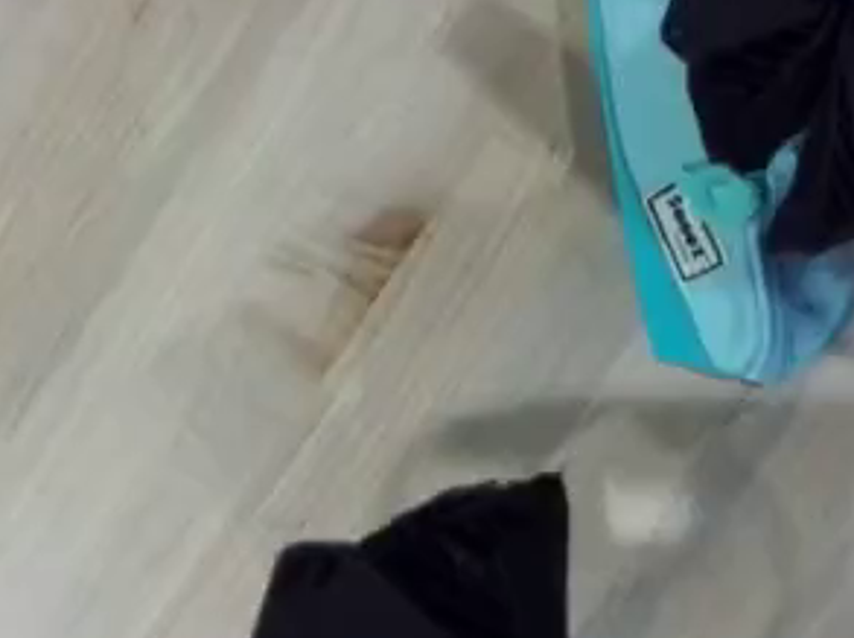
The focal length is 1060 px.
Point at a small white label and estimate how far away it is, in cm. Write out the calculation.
Position in the image: (689, 243)
Opposite edges: (664, 191), (704, 272)
Apparent size = sqrt((704 - 664)^2 + (272 - 191)^2) = 90 px
Physical size ≈ 3.0 cm
Distance from the camera = focal length * physical size / apparent size = 1060 * 3.0 / 90 = 35.3 cm
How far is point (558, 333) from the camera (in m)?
0.41
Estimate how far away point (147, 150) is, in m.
0.42
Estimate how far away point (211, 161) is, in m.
0.42
